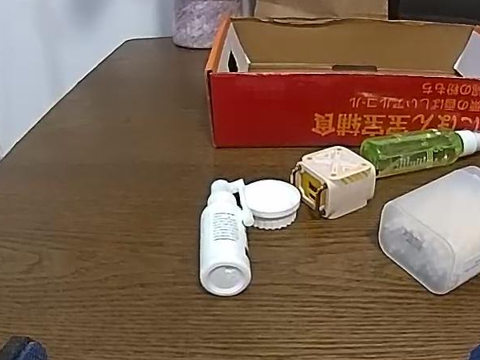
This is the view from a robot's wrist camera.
### The cream cube at pixel (335, 187) is the goal: which vertical direction on screen gets the empty red cardboard box at pixel (373, 109) there?
A. up B. down
B. down

### If the empty red cardboard box at pixel (373, 109) stays put, which way does the white cap at pixel (274, 205) go to reach it, right or left?
A. left B. right
B. right

### which direction does the green spray bottle at pixel (421, 151) need to be dragged to reach the white bottle at pixel (225, 235), right or left?
A. right B. left
B. left

### For the empty red cardboard box at pixel (373, 109) to reach the white bottle at pixel (225, 235), which vertical direction in the image does it need to move?
A. down B. up
A. down

### Consider the cream cube at pixel (335, 187). Is the white bottle at pixel (225, 235) to its right or its left in the image?
A. right B. left
B. left

### Choose down or up: on screen, which way is the green spray bottle at pixel (421, 151) from the white bottle at pixel (225, 235)?
A. up B. down
A. up

